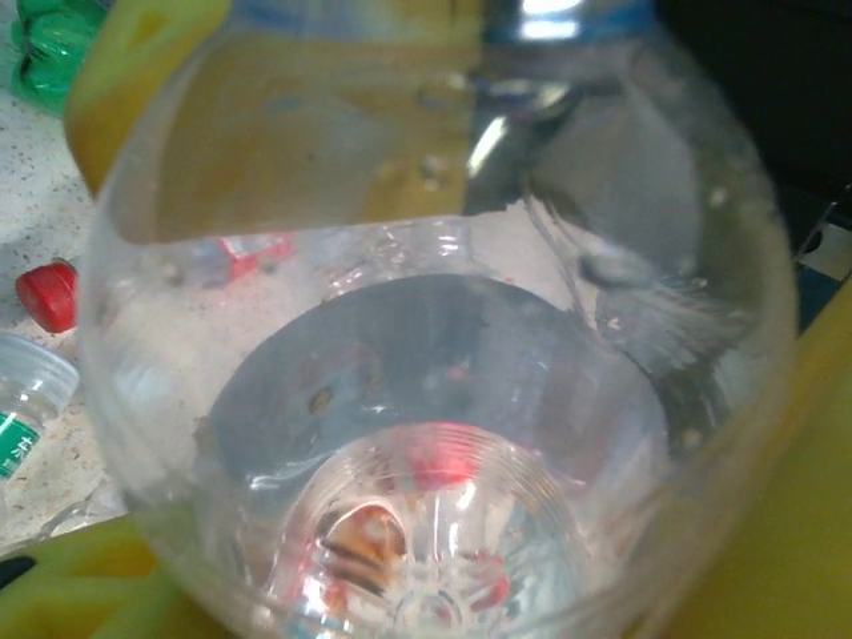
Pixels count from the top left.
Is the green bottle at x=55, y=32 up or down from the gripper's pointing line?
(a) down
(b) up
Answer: b
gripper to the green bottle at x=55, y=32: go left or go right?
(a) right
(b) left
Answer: b
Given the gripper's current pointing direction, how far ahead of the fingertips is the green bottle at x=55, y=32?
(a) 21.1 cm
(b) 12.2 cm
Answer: a
